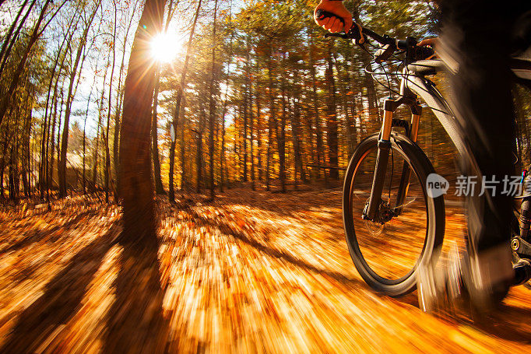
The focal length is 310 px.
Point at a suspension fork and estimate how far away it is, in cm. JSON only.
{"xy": [385, 154], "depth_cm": 119.6}
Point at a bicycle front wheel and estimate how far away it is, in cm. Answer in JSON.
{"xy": [394, 217], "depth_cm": 135.0}
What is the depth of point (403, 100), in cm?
115.5
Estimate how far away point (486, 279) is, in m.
0.846
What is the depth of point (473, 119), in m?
0.881
